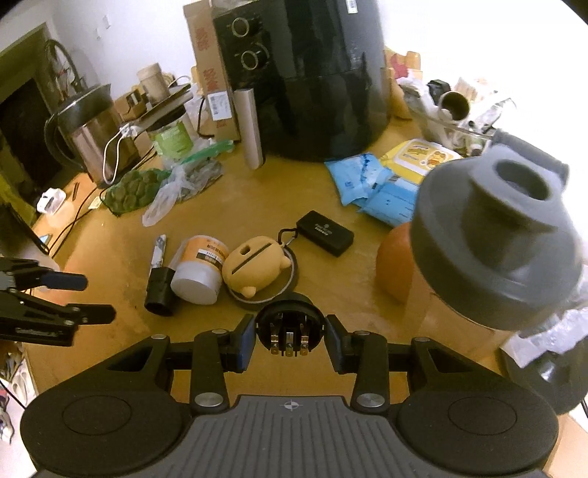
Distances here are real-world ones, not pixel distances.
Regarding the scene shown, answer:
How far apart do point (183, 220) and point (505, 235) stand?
0.433 m

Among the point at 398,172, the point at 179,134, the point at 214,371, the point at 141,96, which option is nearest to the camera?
the point at 214,371

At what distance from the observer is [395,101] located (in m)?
0.480

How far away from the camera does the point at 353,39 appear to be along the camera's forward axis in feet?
0.983

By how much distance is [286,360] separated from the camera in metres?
0.252

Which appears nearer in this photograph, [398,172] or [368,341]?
[368,341]

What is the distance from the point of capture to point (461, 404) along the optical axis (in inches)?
1.88

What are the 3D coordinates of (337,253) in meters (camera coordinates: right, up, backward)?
(0.053, 0.002, -0.312)

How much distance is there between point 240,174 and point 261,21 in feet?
0.886

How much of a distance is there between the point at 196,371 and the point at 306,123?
1.338 ft

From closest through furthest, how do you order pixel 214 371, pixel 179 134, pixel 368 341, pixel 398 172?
1. pixel 214 371
2. pixel 368 341
3. pixel 398 172
4. pixel 179 134

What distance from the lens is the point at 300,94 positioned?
14.10 inches

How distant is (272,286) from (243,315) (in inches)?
1.77

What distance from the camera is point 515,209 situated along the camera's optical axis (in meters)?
0.055

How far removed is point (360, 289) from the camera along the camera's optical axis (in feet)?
0.935

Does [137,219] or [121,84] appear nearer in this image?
[137,219]

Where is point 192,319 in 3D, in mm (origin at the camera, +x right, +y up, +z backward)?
(-115, -75, -300)

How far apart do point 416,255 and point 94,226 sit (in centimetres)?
61.4

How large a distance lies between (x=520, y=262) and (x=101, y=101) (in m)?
0.781

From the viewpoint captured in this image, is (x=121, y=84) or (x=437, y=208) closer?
(x=437, y=208)

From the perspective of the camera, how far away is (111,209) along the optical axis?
0.485 meters

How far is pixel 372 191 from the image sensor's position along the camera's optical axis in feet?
1.132

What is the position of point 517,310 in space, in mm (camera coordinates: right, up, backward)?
(82, -20, -73)
